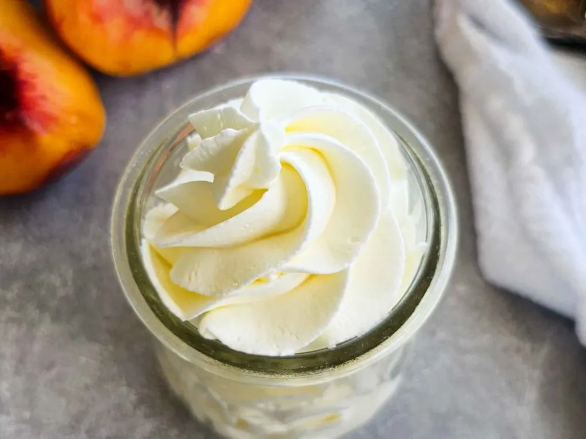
Depth of the glass jar rim from the viewer?
21.4 cm or so.
Has the swirl of whipped cream got more than 9.3 cm of space between it and the camera?
Yes.
Find the distance between the surface at [480, 375] and the camera.
Roughly 28.3 cm from the viewpoint.
How far back from the lens is the surface at [531, 172]?
I'd say 29.1 cm.
Is the surface at [332, 128] out past 30 cm from the camera?
No.
